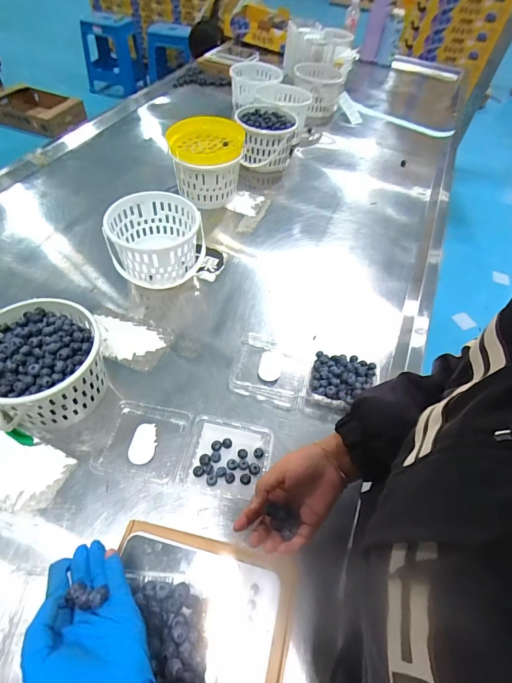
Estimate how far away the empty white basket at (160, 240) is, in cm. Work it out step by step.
Opposite edges: (104, 238), (204, 238)
Real size ~ 20.7 cm
Apparent size = 204 - 104 = 100 px
Focal length ~ 370 px
Depth = focal length * real size / apparent size = 370 * 20.7 / 100 = 76.6 cm
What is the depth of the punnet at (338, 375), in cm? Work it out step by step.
Opposite edges: (311, 368), (372, 385)
Real size ~ 11.1 cm
Apparent size = sqrt((372 - 311)**2 + (385 - 368)**2) = 63 px
Depth = focal length * real size / apparent size = 370 * 11.1 / 63 = 65.2 cm
